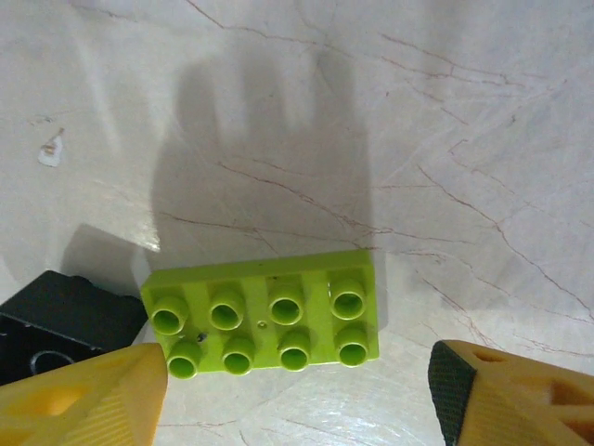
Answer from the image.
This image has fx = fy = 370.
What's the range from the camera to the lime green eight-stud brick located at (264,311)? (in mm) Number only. 99
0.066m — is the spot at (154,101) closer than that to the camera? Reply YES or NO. NO
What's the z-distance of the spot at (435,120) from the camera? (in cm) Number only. 8.8
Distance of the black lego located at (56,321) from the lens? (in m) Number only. 0.093
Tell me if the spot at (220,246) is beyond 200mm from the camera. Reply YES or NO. NO
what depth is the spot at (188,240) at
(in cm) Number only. 10.2
